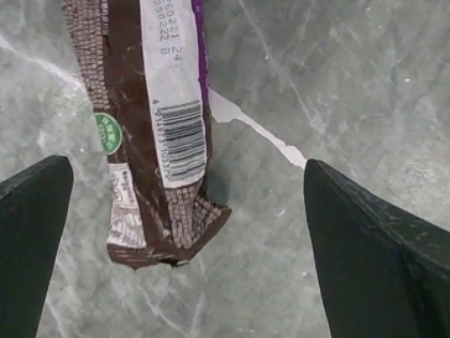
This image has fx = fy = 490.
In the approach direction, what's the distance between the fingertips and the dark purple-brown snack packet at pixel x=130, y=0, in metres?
0.062 metres.
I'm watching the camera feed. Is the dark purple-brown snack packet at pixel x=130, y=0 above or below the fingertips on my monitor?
Above.
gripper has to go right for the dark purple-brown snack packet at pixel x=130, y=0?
Nope.
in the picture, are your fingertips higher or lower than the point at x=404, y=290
Higher.
